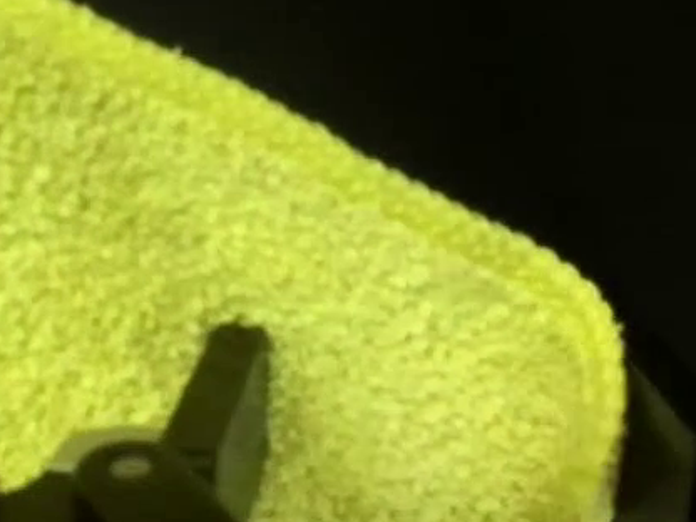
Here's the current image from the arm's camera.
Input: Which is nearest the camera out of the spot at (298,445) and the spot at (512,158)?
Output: The spot at (298,445)
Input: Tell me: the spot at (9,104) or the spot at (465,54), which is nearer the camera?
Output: The spot at (9,104)
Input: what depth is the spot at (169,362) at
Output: Approx. 0.140 m
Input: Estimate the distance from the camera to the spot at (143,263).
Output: Approx. 0.138 m
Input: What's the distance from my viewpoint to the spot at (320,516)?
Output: Approx. 0.144 m
